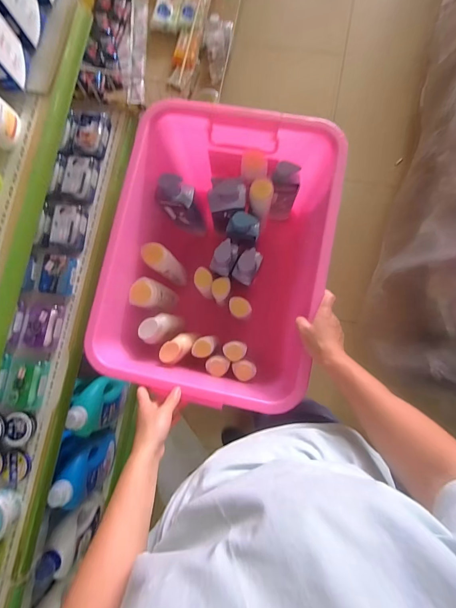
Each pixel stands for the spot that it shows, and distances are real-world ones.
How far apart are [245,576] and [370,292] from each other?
114.4cm

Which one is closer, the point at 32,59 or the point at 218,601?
the point at 218,601

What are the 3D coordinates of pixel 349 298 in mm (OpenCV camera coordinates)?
(492, -26, 1298)

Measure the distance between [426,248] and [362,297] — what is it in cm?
27.4

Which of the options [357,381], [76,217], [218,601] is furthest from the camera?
[76,217]

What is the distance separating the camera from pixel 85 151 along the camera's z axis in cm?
80.3

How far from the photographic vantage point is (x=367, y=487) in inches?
10.04

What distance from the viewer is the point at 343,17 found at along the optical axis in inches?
58.35

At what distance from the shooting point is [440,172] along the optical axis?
108.5 cm

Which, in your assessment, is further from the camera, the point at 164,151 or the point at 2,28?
the point at 164,151

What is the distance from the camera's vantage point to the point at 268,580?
0.706 feet

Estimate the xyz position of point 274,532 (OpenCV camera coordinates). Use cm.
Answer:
(3.4, 16.8, 23.6)

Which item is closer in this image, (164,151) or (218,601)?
(218,601)

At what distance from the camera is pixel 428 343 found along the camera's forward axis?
41.97 inches

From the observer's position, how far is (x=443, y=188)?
3.485ft

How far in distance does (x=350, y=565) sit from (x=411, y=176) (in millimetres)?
1330

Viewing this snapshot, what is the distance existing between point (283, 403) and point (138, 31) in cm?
104.3

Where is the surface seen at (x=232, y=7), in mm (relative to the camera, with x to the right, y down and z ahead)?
(18, -1359, 1410)

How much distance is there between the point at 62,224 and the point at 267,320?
1.901 ft

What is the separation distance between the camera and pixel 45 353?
759 millimetres

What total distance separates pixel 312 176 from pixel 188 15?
0.601m

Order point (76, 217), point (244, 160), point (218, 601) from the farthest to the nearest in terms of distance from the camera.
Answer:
point (76, 217) → point (244, 160) → point (218, 601)

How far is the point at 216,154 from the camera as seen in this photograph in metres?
0.714
